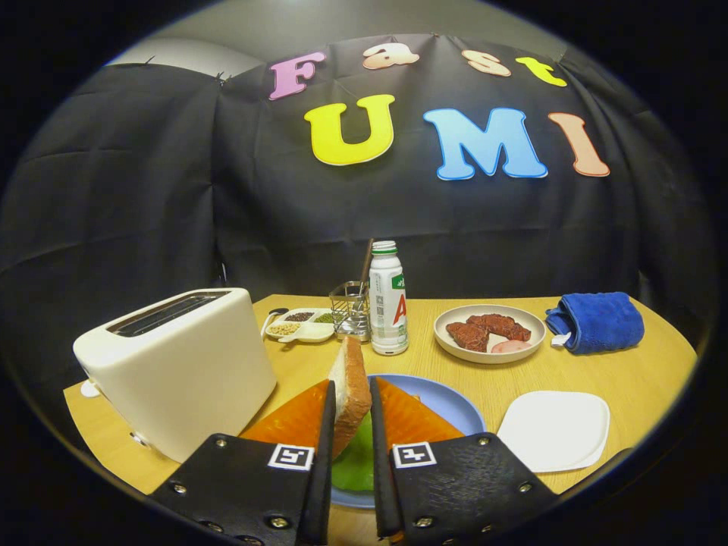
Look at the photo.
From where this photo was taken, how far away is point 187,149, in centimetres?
approx. 64.7 cm

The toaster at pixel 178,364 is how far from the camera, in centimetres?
approx. 14.0 cm

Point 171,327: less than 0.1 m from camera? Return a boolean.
false

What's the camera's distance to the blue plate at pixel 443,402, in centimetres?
approx. 21.9 cm

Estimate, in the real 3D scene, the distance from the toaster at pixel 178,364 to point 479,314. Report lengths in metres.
approx. 0.492 m

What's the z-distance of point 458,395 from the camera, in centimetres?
approx. 20.9 cm

